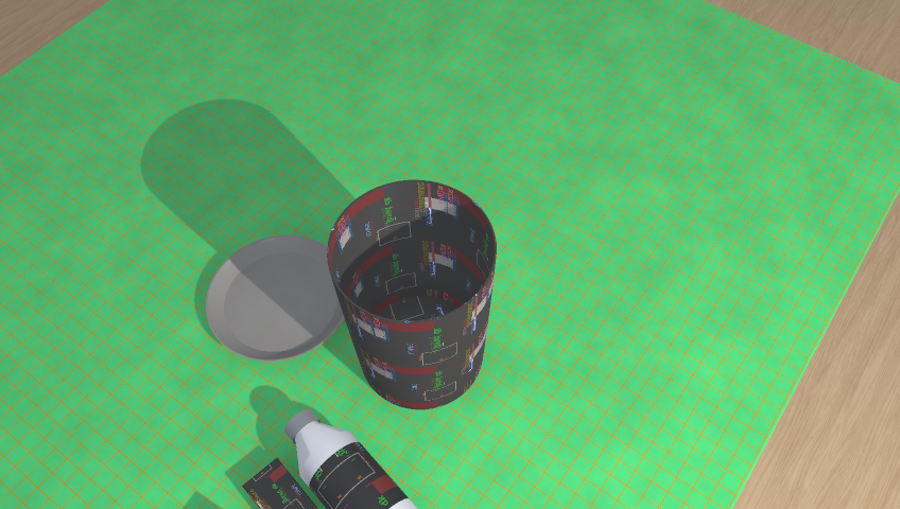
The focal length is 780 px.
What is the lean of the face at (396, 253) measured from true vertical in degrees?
Approximately 2 degrees
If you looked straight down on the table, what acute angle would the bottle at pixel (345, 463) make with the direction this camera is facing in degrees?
Approximately 42 degrees
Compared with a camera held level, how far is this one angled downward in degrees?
Approximately 58 degrees
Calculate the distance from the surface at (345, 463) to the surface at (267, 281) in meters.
Approximately 0.238 m
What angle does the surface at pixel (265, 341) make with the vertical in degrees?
Approximately 90 degrees
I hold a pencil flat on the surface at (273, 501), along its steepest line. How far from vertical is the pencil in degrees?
Approximately 90 degrees
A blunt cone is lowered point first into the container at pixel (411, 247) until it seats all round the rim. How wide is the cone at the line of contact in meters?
Approximately 0.130 m
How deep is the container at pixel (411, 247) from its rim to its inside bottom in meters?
Approximately 0.184 m
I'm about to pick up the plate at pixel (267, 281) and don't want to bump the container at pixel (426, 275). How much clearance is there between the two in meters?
Approximately 0.021 m
